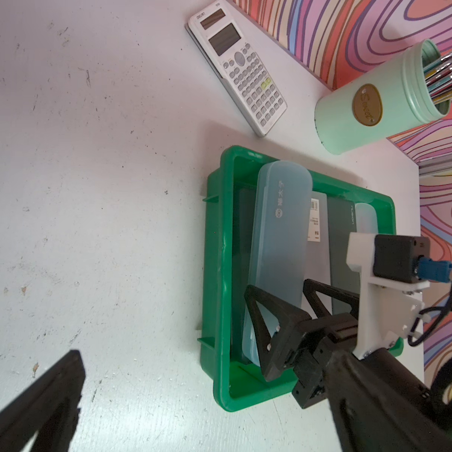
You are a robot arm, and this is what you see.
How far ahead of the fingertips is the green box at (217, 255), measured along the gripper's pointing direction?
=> 15.3 cm forward.
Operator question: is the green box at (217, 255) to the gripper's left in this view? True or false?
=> false
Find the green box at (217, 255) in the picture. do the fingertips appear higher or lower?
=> Lower.
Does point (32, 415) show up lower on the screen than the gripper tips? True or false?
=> True.
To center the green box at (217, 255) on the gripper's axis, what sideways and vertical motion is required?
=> 1.4 cm right; 5.6 cm down.
